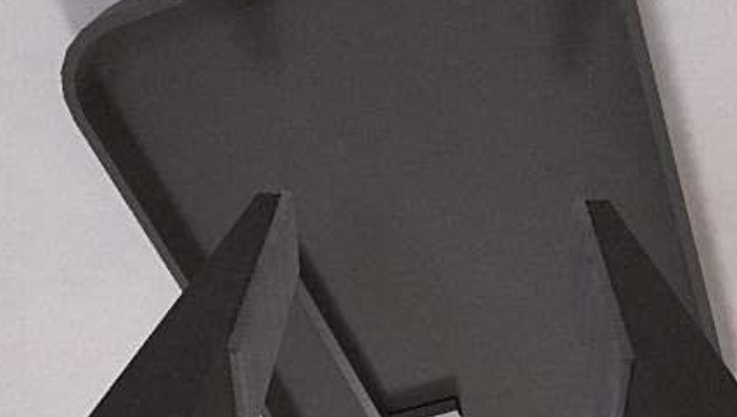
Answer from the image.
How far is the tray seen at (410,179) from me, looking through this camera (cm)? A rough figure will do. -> 13 cm.
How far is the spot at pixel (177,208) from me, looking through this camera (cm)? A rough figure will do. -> 14 cm.
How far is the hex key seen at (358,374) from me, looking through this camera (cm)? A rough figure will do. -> 15 cm.
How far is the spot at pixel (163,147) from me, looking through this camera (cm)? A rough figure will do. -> 13 cm.
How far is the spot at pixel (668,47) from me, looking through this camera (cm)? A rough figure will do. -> 12 cm.
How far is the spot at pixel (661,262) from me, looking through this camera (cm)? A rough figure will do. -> 14 cm.
